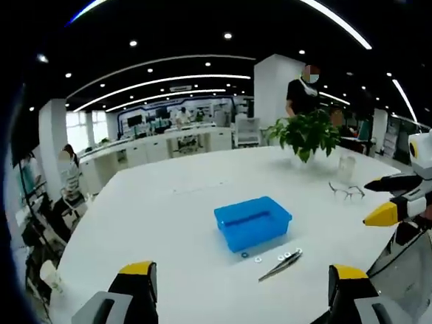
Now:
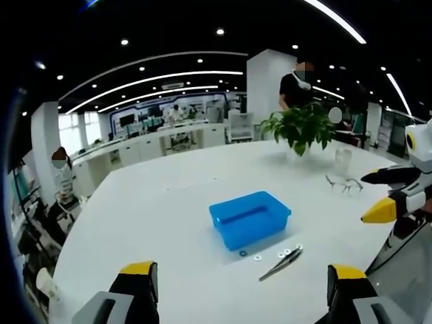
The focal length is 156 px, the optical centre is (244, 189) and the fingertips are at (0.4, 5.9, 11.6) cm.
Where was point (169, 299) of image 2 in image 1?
[171, 297]
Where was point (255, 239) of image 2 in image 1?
[256, 242]
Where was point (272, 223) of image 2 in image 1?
[274, 227]
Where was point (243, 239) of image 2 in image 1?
[245, 242]
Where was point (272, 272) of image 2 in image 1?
[271, 274]
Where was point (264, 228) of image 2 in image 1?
[266, 232]
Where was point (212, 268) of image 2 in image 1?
[214, 268]
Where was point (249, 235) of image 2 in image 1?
[252, 238]
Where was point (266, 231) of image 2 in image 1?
[267, 235]
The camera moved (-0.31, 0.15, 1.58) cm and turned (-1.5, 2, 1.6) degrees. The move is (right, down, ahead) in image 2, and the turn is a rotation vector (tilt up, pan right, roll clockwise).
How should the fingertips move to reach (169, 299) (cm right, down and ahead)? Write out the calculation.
Match in image 1: (171, 297)
Lens distortion: too large to triangulate
Depth by eye ≈ 20.8 cm
Right of the camera ≈ -13.7 cm
Down from the camera ≈ 20.0 cm
From the fingertips = (right, down, depth) − fingertips = (-13.7, 20.0, 20.8) − (0.4, 5.9, 11.6) = (-14.1, 14.1, 9.2) cm
Between the fingers? no
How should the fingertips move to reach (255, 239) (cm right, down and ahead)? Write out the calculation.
Match in image 1: (256, 242)
Lens distortion: small
Without the rotation = (256, 242) rotated by (1.5, -2, -1.6) degrees = (252, 237)
Parallax in x = 252 − 255 = -3 px, too small to triangulate
Depth by eye ≈ 33.6 cm
Right of the camera ≈ 2.3 cm
Down from the camera ≈ 11.1 cm
From the fingertips = (right, down, depth) − fingertips = (2.3, 11.1, 33.6) − (0.4, 5.9, 11.6) = (1.9, 5.2, 22.0) cm
Between the fingers? no
